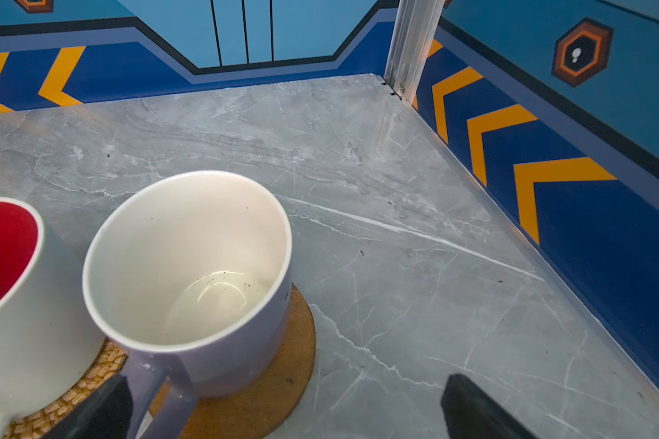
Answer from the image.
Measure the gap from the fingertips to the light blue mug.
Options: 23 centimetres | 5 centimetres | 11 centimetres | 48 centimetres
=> 11 centimetres
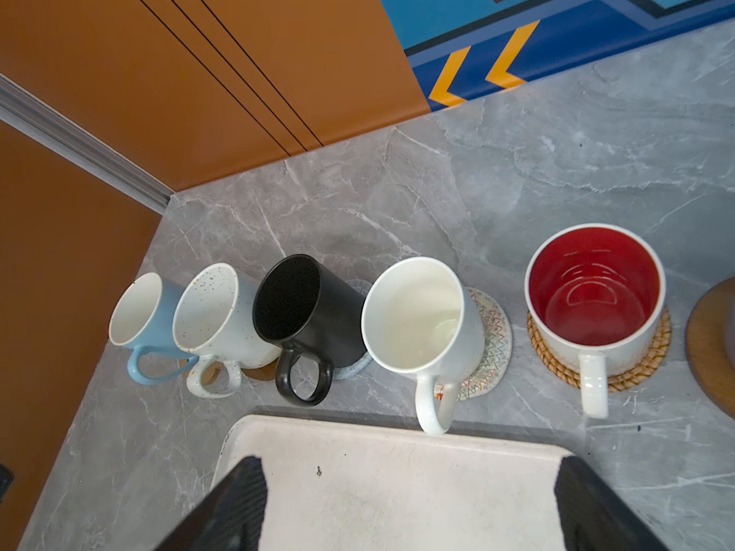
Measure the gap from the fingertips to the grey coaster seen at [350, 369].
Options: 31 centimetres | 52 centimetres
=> 31 centimetres
